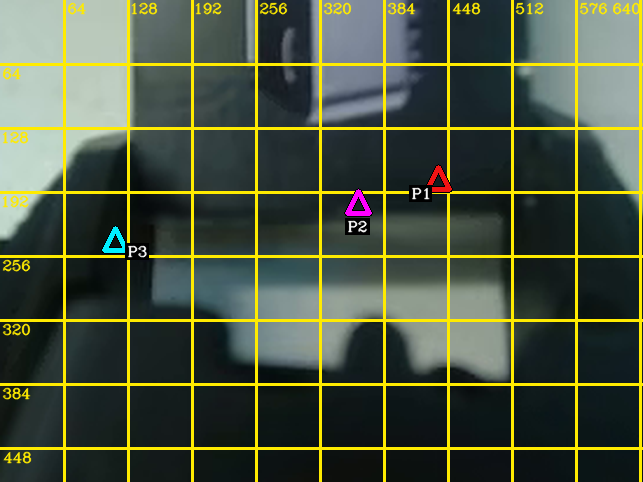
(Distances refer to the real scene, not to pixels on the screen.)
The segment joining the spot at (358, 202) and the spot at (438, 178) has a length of 1.1 centimeters.
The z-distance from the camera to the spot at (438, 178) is 9.1 centimeters.
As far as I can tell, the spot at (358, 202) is 9.2 centimeters from the camera.
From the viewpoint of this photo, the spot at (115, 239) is 8.5 centimeters away.
